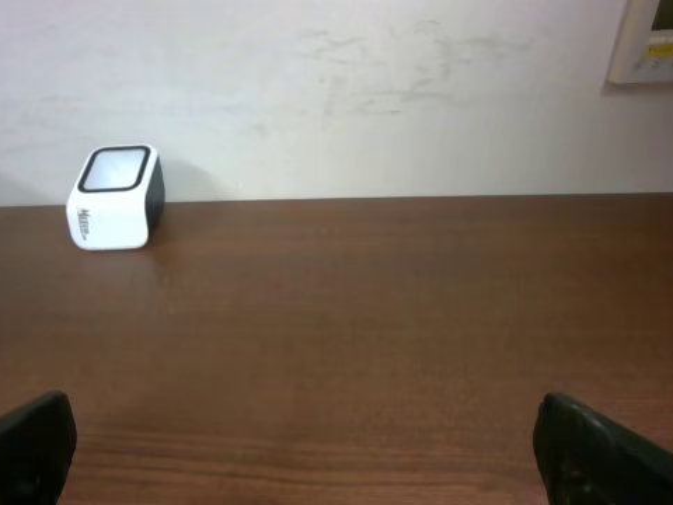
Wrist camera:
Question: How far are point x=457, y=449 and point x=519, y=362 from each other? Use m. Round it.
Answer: about 0.10 m

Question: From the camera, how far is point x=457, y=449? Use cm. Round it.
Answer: about 29 cm

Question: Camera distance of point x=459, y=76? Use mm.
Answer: about 565 mm

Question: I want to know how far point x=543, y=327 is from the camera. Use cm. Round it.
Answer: about 39 cm

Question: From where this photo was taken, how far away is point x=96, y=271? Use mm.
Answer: about 470 mm

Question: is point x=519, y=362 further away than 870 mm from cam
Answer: nope

